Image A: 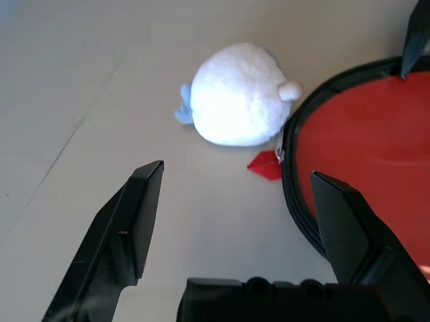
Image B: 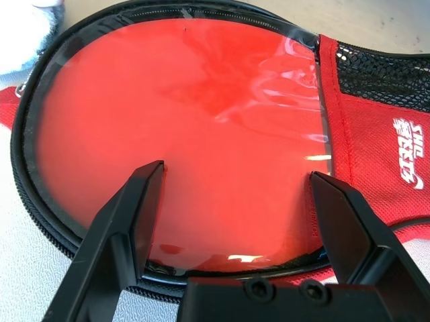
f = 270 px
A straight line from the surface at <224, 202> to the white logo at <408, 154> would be 4.4 in long.
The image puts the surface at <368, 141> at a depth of 6.1 in.
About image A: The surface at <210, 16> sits 12.9 in from the camera.
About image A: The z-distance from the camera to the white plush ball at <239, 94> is 8.2 in.
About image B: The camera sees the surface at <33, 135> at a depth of 4.8 in.
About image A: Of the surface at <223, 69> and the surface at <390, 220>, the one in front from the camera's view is the surface at <390, 220>.
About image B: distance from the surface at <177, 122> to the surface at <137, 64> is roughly 1.8 in
